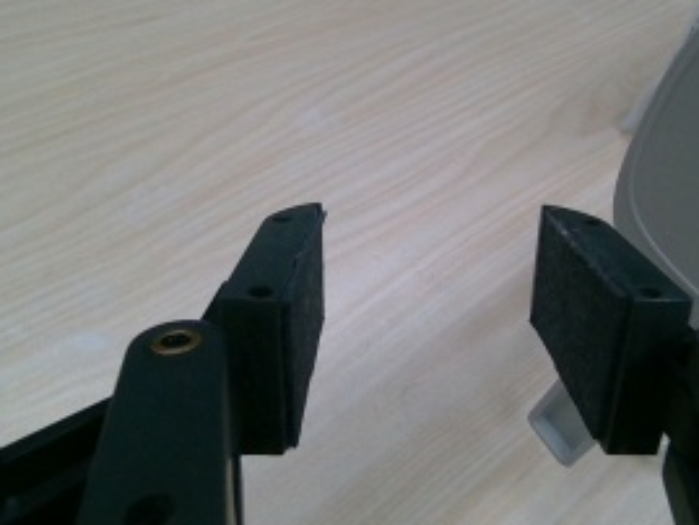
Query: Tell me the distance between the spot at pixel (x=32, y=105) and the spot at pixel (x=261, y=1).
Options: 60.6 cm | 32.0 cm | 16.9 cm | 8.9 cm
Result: 16.9 cm
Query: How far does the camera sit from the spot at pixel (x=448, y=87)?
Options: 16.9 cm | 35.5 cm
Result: 35.5 cm
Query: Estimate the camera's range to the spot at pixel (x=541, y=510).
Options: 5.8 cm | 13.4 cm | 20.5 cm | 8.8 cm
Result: 20.5 cm
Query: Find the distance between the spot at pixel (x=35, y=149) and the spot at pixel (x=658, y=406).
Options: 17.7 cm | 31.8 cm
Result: 31.8 cm
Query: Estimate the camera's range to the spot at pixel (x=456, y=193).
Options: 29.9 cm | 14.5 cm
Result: 29.9 cm
